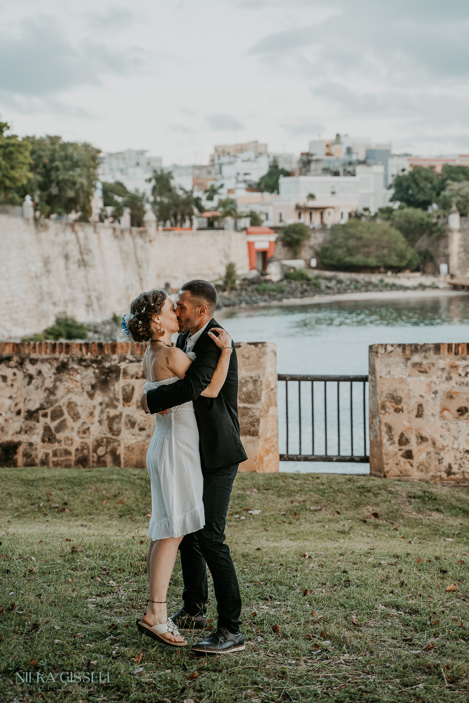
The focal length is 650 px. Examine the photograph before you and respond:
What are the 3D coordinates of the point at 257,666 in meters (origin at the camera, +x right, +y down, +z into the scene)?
(0.09, 1.18, 2.46)

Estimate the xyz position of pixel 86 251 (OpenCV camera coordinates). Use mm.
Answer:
(-7647, -5168, 33750)

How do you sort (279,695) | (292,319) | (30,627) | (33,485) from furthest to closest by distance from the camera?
(292,319) > (33,485) > (30,627) > (279,695)

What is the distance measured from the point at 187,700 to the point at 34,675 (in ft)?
1.87

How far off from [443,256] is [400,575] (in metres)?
64.7

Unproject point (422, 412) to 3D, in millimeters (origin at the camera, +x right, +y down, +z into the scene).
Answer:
(1632, 531, 5688)

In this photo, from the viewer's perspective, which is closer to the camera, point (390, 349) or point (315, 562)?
point (315, 562)

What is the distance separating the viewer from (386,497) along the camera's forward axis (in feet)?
16.6

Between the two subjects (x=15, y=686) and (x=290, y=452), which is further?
(x=290, y=452)

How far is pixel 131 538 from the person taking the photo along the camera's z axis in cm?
409

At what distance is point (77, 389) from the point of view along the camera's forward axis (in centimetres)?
604

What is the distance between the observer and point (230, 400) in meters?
2.70

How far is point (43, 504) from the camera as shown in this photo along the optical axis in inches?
198

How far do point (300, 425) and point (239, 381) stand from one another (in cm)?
96

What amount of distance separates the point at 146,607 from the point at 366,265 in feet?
202

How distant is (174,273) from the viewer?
51.4 m

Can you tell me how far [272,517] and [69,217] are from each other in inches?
1284

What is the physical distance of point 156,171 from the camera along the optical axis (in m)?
65.2

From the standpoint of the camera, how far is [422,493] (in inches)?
201

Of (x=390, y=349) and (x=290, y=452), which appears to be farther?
(x=290, y=452)

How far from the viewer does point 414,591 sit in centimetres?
315

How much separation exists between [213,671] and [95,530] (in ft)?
7.10

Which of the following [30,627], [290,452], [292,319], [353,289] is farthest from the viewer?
[353,289]
